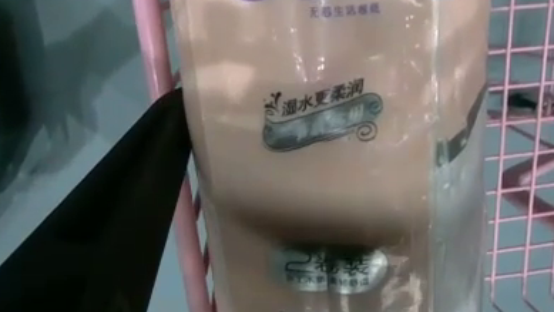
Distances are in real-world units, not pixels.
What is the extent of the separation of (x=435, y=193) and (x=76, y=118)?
0.863 m

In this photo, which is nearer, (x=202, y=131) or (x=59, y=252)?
(x=59, y=252)

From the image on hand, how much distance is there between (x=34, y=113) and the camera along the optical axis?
0.877 m

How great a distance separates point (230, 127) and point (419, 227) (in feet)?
0.166

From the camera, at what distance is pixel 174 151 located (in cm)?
11.4

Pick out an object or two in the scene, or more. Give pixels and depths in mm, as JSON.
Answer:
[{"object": "tall beige wrapped pack", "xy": [328, 121], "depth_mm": 97}]

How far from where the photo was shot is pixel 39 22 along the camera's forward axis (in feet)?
2.665

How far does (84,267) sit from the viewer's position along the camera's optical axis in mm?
79

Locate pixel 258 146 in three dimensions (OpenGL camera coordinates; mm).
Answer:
(-4, 2, -103)

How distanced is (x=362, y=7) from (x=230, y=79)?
0.101ft

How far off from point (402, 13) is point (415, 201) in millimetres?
43

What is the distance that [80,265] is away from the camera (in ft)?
0.259

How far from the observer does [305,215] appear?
0.357ft

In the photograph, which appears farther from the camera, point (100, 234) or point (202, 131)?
point (202, 131)

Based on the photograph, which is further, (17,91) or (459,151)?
(17,91)

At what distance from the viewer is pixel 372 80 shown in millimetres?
94

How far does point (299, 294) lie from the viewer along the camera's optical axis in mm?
121

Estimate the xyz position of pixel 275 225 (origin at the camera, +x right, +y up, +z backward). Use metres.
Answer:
(0.000, -0.016, -0.113)
